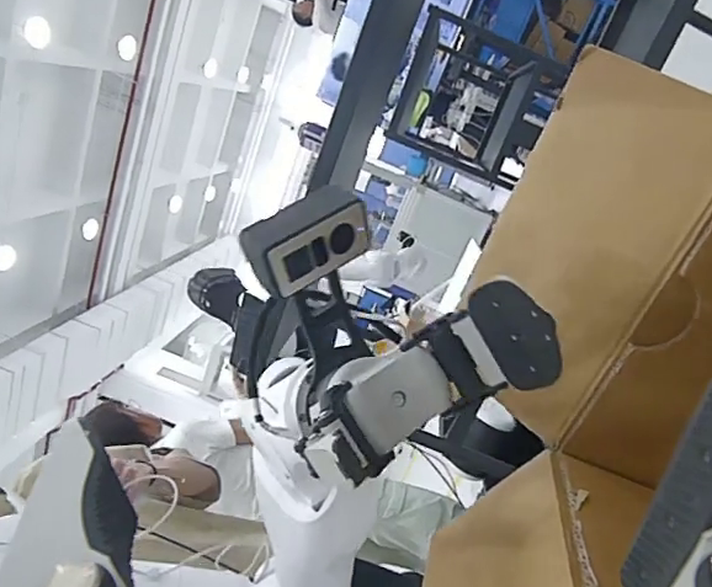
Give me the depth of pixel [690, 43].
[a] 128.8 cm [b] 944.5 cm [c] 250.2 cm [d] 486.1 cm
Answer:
c
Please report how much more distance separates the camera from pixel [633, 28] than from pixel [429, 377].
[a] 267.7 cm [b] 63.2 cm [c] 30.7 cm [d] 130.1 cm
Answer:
b
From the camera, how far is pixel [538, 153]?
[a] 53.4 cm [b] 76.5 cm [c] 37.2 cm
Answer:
c
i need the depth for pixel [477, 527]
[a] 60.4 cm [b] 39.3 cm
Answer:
b
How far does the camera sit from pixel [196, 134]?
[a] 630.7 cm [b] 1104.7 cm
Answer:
a
